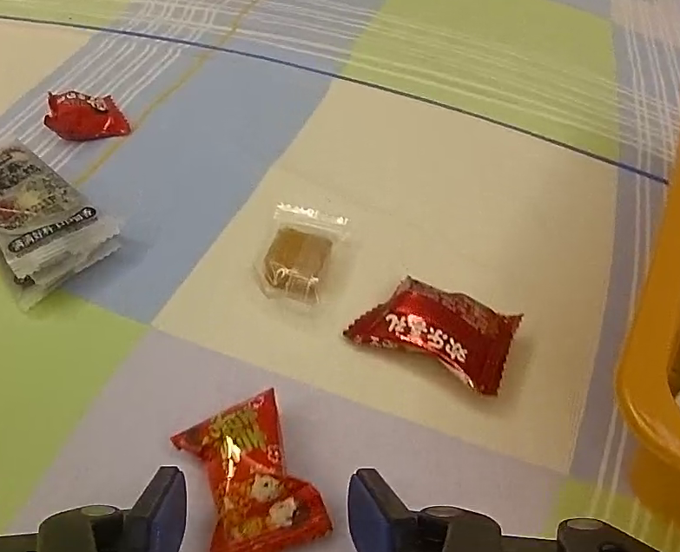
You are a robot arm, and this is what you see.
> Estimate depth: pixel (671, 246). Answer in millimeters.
It's about 168 millimeters away.
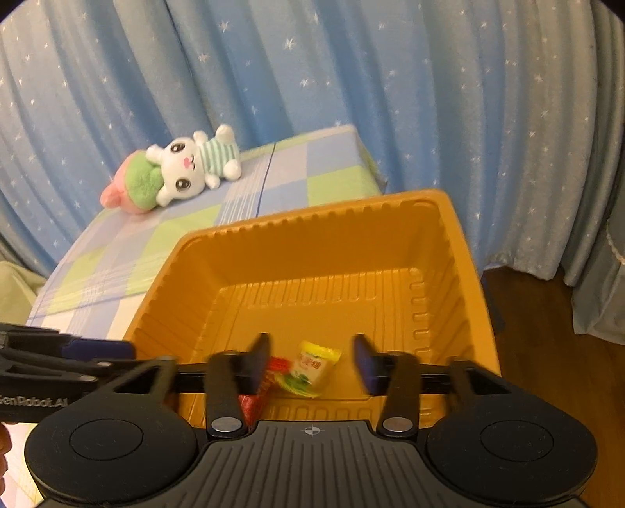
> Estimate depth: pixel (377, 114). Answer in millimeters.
It's about 665 millimeters away.
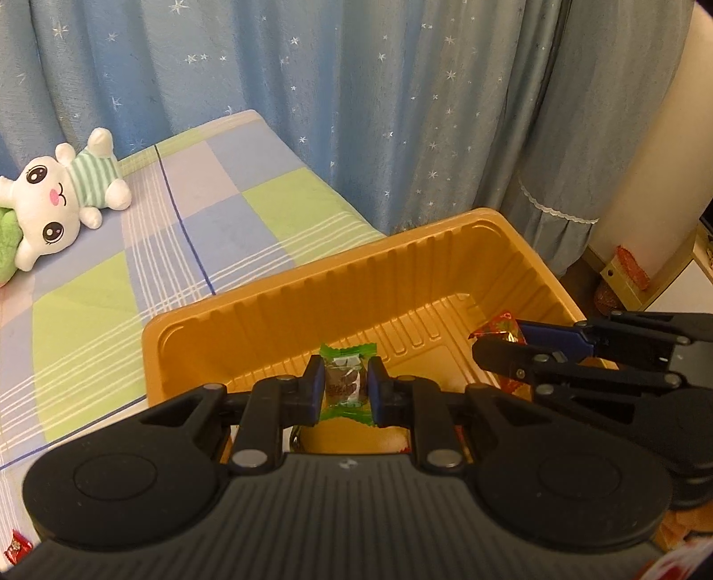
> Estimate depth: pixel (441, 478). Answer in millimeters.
It's about 54 millimeters away.
